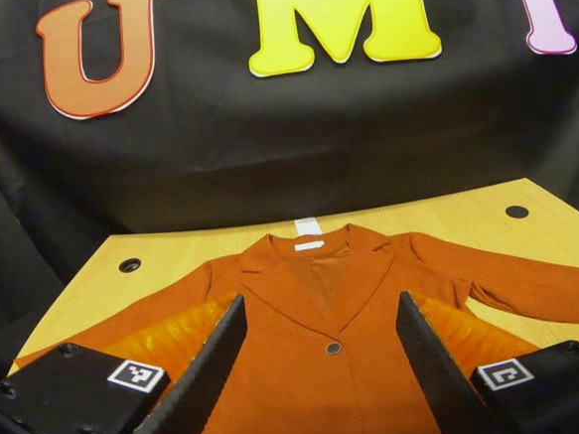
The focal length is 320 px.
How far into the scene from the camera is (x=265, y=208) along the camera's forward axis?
0.683 metres

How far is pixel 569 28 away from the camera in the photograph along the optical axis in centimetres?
39.8

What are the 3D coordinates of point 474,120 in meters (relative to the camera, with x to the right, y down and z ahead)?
(0.394, -0.223, 0.565)

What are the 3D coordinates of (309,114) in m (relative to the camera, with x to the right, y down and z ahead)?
(0.035, -0.217, 0.566)

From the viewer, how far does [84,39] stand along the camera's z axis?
0.454 meters

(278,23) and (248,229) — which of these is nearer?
(278,23)

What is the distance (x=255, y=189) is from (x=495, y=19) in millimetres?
674

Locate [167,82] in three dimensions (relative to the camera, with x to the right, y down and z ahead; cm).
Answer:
(-24.3, -27.8, 52.6)

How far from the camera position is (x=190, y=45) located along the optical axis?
501 millimetres

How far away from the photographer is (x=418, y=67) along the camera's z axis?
505 mm

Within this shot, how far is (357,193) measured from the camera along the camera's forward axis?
2.170 feet

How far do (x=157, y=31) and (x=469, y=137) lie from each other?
69.7 cm

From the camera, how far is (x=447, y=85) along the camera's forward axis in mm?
517

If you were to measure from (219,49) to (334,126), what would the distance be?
28.2 cm

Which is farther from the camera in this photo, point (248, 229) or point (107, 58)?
point (248, 229)

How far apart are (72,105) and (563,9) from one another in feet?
3.831

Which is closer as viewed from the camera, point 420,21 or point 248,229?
point 420,21

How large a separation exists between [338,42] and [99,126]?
51.0cm

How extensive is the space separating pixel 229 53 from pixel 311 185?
34.4 centimetres

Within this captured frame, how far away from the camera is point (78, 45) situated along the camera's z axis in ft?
1.500

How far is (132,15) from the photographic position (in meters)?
0.445
